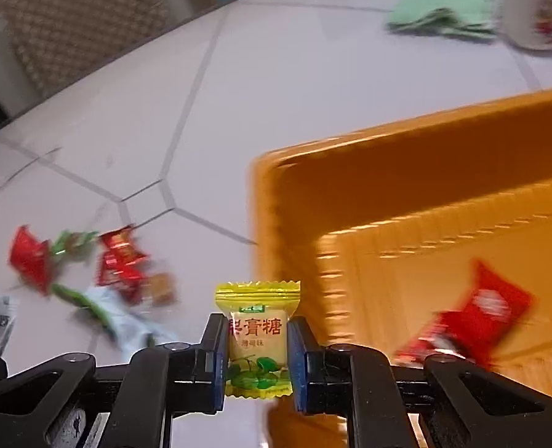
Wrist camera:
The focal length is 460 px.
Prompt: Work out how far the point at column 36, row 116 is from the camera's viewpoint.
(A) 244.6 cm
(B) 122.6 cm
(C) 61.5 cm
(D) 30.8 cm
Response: (C)

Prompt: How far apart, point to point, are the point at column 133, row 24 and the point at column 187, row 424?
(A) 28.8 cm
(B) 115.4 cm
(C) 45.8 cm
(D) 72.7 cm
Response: (B)

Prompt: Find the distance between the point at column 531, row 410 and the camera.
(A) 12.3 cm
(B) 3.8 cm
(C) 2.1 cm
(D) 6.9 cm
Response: (D)

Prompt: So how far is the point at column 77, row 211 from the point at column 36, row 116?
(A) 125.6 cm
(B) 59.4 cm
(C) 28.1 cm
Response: (C)

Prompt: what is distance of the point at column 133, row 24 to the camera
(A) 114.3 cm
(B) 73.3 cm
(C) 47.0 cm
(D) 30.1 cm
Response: (A)

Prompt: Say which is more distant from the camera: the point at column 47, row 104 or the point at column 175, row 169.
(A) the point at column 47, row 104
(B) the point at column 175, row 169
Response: (A)

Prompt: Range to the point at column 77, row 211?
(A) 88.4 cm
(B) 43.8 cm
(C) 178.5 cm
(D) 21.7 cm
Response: (B)

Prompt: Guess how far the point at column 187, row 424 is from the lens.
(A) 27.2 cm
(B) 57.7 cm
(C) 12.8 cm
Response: (A)

